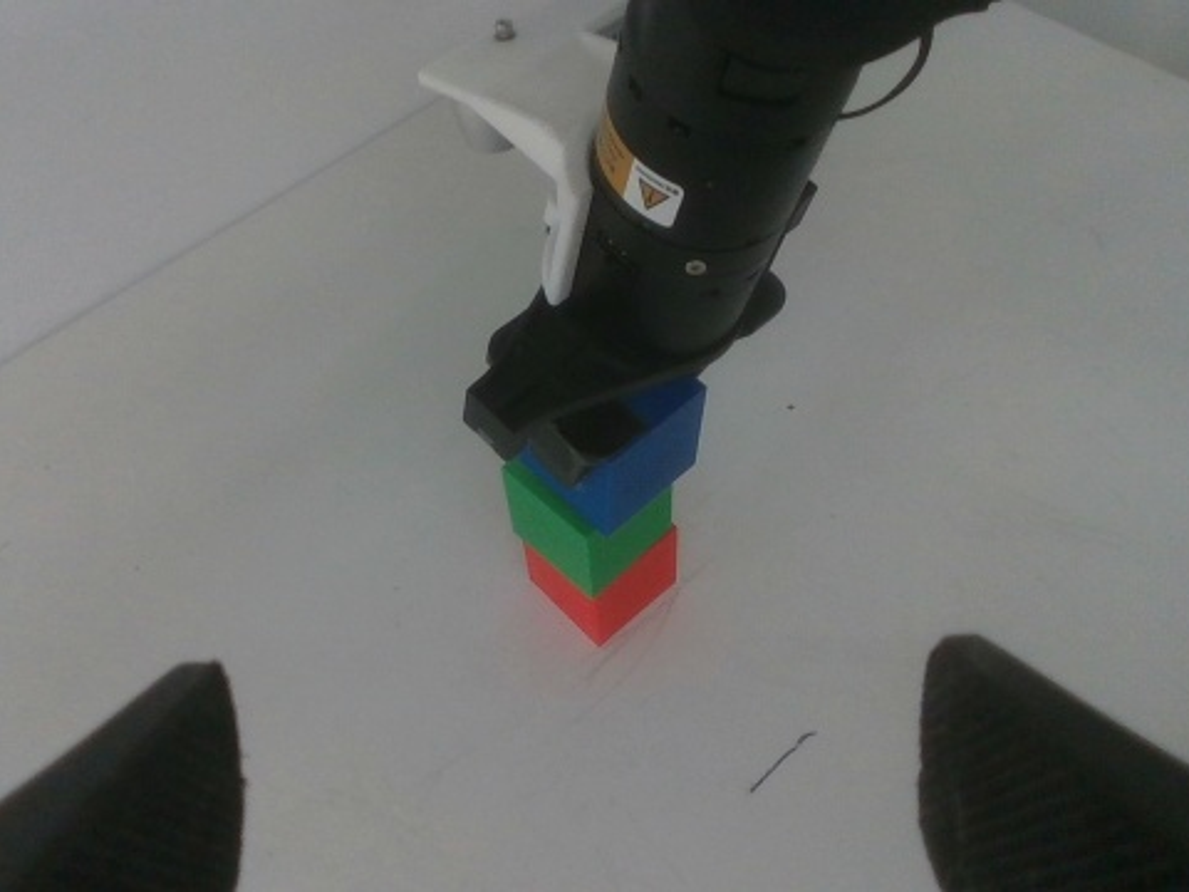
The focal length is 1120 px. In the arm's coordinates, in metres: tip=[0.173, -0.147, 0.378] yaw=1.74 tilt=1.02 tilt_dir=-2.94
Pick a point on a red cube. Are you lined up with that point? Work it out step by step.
Red cube: pixel (627, 598)
Going straight down, the gripper lands: below the image
Gap right in the image ≈ 0.009 m
Gap up in the image ≈ 0.207 m
Image right, in the arm's axes = (cos(yaw), sin(yaw)) = (cos(1.74), sin(1.74)) = (-0.168, 0.986)
Image up, in the arm's axes = (-sin(yaw), cos(yaw)) = (-0.986, -0.168)
Move = gap right * image right + gap up * image up = 0.009 * (-0.168, 0.986) + 0.207 * (-0.986, -0.168) = (-0.206, -0.026) m
New position = tip + move = (0.173, -0.147) + (-0.206, -0.026) = (-0.033, -0.173) m
Length of the move = sqrt((-0.206)^2 + (-0.026)^2) = 0.208 m
Lined up (within 0.02 m)? 0.208 >= 0.02, so no
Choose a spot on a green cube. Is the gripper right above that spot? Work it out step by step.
Green cube: pixel (558, 516)
Going straight down, the gripper lands: below the image
Gap right in the image ≈ -0.017 m
Gap up in the image ≈ 0.201 m
Image right, in the arm's axes = (cos(yaw), sin(yaw)) = (cos(1.74), sin(1.74)) = (-0.168, 0.986)
Image up, in the arm's axes = (-sin(yaw), cos(yaw)) = (-0.986, -0.168)
Move = gap right * image right + gap up * image up = -0.017 * (-0.168, 0.986) + 0.201 * (-0.986, -0.168) = (-0.195, -0.051) m
New position = tip + move = (0.173, -0.147) + (-0.195, -0.051) = (-0.022, -0.198) m
Length of the move = sqrt((-0.195)^2 + (-0.051)^2) = 0.202 m
Lined up (within 0.02 m)? 0.202 >= 0.02, so no
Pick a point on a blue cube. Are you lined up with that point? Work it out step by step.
Blue cube: pixel (645, 447)
Going straight down, the gripper lands: below the image
Gap right in the image ≈ 0.018 m
Gap up in the image ≈ 0.199 m
Image right, in the arm's axes = (cos(yaw), sin(yaw)) = (cos(1.74), sin(1.74)) = (-0.168, 0.986)
Image up, in the arm's axes = (-sin(yaw), cos(yaw)) = (-0.986, -0.168)
Move = gap right * image right + gap up * image up = 0.018 * (-0.168, 0.986) + 0.199 * (-0.986, -0.168) = (-0.199, -0.016) m
New position = tip + move = (0.173, -0.147) + (-0.199, -0.016) = (-0.026, -0.163) m
Length of the move = sqrt((-0.199)^2 + (-0.016)^2) = 0.200 m
Lined up (within 0.02 m)? 0.200 >= 0.02, so no
